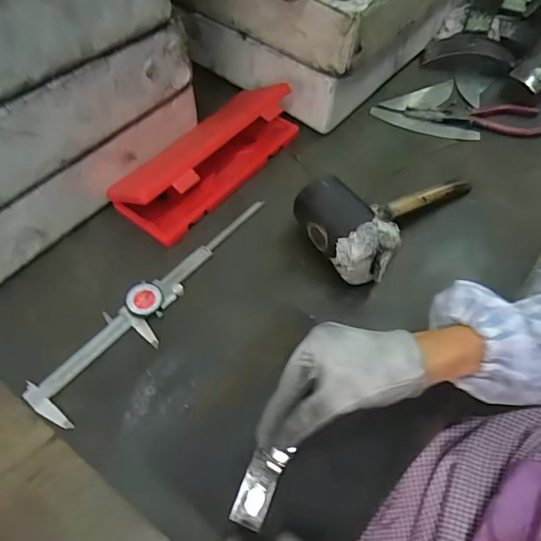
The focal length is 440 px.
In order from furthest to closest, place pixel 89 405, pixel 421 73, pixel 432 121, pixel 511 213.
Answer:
pixel 421 73 > pixel 432 121 > pixel 511 213 > pixel 89 405

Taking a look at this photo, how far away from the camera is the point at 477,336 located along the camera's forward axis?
0.328m

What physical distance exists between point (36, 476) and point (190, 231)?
0.283 metres

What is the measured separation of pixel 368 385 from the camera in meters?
0.305

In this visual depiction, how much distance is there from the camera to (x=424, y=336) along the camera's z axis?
34.7 cm

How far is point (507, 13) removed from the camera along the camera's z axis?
741mm

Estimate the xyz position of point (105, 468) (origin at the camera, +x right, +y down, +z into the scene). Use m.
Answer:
(-0.145, 0.174, 0.383)

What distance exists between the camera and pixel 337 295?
1.580ft

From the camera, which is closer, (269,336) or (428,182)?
(269,336)

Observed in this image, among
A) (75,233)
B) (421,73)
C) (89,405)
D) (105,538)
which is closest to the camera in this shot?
(105,538)

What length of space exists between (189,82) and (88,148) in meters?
0.145

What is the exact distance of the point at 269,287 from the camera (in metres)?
0.491

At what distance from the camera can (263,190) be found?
56.0 cm

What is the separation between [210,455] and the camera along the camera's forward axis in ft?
1.295

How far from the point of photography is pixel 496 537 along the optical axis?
0.379m

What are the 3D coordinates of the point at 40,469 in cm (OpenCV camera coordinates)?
(-20.2, 17.5, 38.5)

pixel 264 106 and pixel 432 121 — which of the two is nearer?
pixel 264 106

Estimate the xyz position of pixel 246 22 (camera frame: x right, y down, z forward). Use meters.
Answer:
(-0.031, -0.318, 0.560)

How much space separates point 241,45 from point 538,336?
0.510m

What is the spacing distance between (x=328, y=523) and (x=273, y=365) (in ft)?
0.477

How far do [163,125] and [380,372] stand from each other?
0.397 meters

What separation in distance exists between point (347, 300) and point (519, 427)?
0.769ft

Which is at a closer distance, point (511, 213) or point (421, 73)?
point (511, 213)
